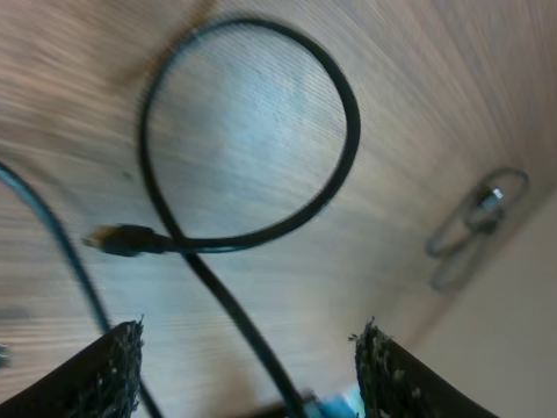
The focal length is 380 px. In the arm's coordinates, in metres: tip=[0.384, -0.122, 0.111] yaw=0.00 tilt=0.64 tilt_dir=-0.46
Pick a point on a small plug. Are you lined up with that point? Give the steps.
Small plug: pixel (121, 239)
Where the gripper would land, going straight down: (102, 130)
Error right in the picture ≈ -0.011 m (measured in the arm's xy plane; from this camera angle, the point appears right of the landing spot)
Error up in the picture ≈ -0.034 m
Picture right, in the arm's axes = (cos(yaw), sin(yaw)) = (cos(0.00), sin(0.00)) = (1.000, 0.000)
Picture up, in the arm's axes = (-sin(yaw), cos(yaw)) = (0.000, 1.000)
Move = error right · picture right + error up · picture up = -0.011 · (1.000, 0.000) + (-0.034) · (0.000, 1.000) = (-0.011, -0.034) m
Target = tip + move = (0.384, -0.122) + (-0.011, -0.034) = (0.373, -0.156) m
Distance to move = √((-0.011)² + (-0.034)²) = 0.036 m
Lined up (within 0.02 m)? 0.036 ≥ 0.02, so no
